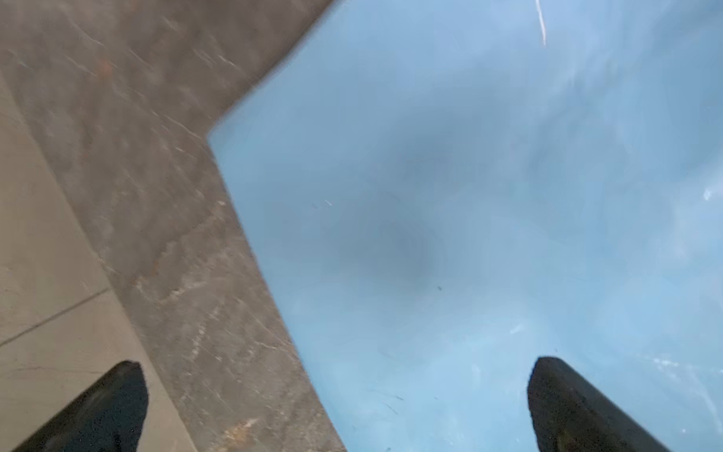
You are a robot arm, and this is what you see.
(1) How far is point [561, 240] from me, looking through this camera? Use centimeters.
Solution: 13.1cm
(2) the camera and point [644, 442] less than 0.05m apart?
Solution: no
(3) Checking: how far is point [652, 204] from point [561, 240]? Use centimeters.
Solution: 2.5cm
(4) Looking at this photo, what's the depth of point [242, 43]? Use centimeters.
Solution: 15.8cm
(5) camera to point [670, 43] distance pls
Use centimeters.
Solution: 10.2cm
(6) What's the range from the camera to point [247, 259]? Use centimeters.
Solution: 19.8cm
